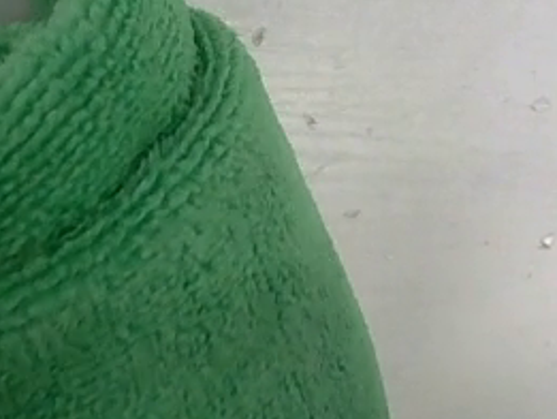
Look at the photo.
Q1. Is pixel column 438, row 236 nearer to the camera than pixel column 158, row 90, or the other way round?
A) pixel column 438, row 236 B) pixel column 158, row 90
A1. B

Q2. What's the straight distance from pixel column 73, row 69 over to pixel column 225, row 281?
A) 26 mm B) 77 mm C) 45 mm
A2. A

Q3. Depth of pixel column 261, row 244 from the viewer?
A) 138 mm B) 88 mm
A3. B

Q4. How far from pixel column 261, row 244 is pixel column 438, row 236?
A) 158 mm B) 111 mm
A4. B

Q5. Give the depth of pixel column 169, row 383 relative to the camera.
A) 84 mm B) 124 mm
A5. A

